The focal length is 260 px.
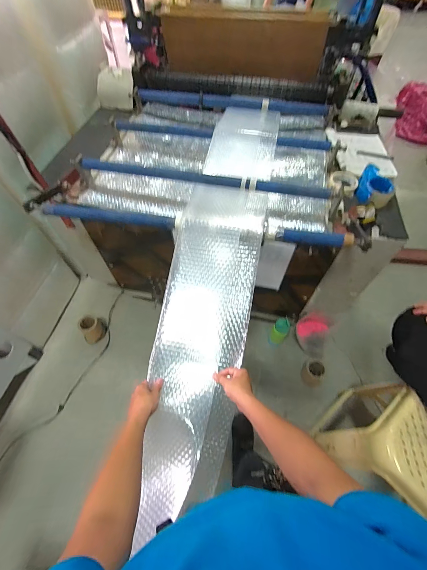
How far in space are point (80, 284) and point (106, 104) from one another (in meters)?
0.987

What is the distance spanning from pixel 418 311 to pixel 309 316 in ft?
1.574

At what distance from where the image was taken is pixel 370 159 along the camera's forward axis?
101.9 cm

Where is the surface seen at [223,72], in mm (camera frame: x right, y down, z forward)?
(45, -935, 1145)

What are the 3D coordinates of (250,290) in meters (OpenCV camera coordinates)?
(0.095, 0.015, 0.661)

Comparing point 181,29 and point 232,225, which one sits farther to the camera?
point 181,29

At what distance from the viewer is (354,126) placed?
1.140 meters

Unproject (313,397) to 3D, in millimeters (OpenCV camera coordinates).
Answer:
(469, 527, 1221)

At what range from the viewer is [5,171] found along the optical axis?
3.486ft

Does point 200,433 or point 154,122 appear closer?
point 200,433

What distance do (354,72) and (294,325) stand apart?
3.897ft

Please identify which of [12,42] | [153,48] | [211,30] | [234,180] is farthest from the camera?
[153,48]

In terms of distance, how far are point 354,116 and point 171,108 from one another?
824 millimetres

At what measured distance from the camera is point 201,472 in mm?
615

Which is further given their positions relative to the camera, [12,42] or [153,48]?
[153,48]

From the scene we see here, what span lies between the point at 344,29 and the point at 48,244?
1.629m

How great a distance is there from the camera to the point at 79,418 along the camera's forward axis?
49.58 inches

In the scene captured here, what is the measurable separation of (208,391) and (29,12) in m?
1.516

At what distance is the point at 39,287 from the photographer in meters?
1.361

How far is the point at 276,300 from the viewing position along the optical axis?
4.230 ft

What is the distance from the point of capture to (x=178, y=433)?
23.36 inches

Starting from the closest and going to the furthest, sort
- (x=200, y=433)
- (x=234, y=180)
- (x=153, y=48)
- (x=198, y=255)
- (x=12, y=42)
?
(x=200, y=433), (x=198, y=255), (x=234, y=180), (x=12, y=42), (x=153, y=48)

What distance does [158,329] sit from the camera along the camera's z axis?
0.665 metres
